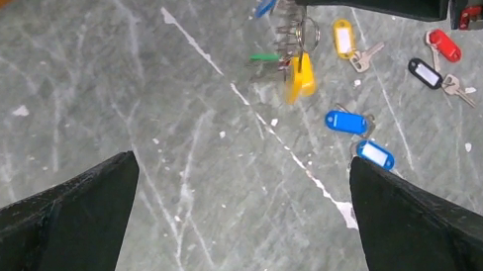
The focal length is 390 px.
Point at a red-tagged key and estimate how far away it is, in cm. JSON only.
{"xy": [447, 47], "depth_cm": 47.8}
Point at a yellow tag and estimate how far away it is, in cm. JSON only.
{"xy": [341, 28], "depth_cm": 45.7}
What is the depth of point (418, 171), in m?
0.452
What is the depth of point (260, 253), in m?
0.408
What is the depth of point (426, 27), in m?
0.482
